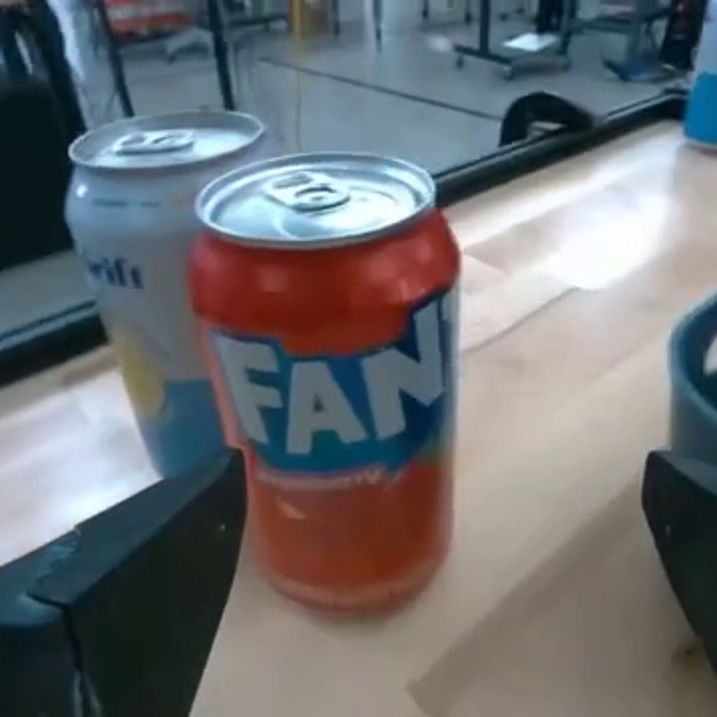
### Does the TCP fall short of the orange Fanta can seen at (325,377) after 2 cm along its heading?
yes

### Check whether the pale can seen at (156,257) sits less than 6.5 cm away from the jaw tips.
no

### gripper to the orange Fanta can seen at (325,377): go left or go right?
left

